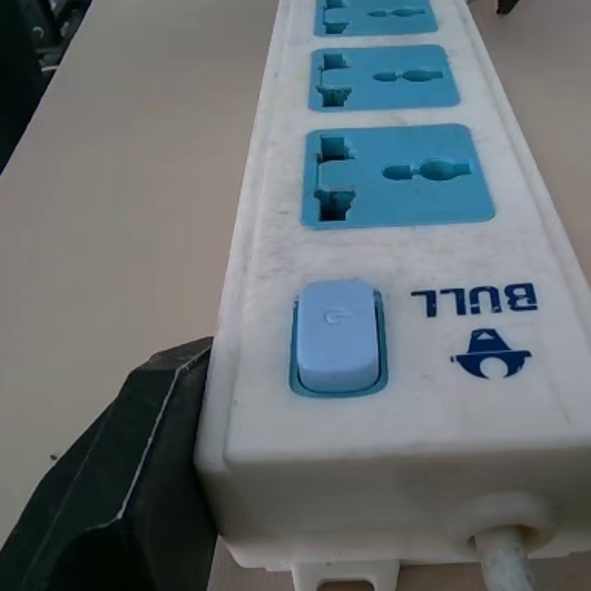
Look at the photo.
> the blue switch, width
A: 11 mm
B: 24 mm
A: 11 mm
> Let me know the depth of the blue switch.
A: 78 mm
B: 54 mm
A: 78 mm
